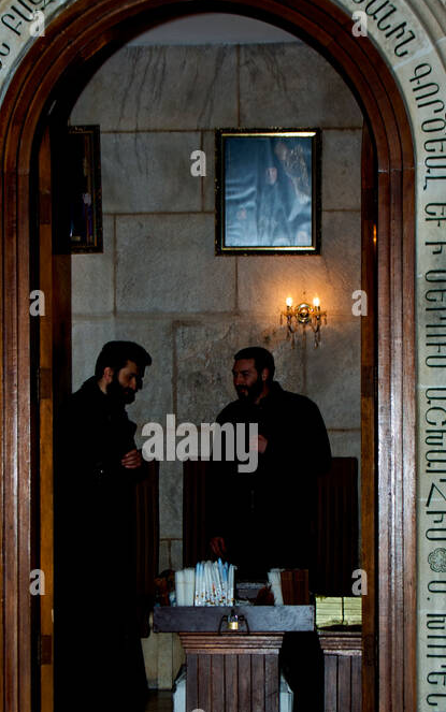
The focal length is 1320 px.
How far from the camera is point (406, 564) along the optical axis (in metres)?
4.28

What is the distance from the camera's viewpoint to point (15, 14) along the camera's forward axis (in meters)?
4.47

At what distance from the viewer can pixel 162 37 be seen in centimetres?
841

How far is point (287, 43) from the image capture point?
852 cm

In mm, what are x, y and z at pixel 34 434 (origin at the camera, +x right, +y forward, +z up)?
(-647, 4541, -269)

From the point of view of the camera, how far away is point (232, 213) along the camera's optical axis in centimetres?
852

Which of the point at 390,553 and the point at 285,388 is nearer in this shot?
the point at 390,553

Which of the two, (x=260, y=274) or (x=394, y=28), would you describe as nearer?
(x=394, y=28)

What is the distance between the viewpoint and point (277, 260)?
8554mm

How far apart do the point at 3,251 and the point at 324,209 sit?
4.35 metres

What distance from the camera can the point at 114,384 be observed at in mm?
6481

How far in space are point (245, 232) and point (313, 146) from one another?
0.69 m

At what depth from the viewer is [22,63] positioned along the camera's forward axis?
453cm

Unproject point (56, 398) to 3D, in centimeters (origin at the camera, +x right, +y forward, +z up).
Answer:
(-64, 509, -17)

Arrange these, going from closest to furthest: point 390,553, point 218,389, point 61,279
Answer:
point 390,553 → point 61,279 → point 218,389

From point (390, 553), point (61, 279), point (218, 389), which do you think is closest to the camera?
point (390, 553)

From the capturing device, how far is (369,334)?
456cm

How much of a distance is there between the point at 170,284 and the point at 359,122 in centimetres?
154

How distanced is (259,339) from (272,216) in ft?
2.56

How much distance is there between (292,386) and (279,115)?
171 centimetres

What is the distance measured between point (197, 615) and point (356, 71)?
2473mm

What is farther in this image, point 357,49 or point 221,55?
point 221,55

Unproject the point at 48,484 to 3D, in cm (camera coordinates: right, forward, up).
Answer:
(-60, 455, -44)
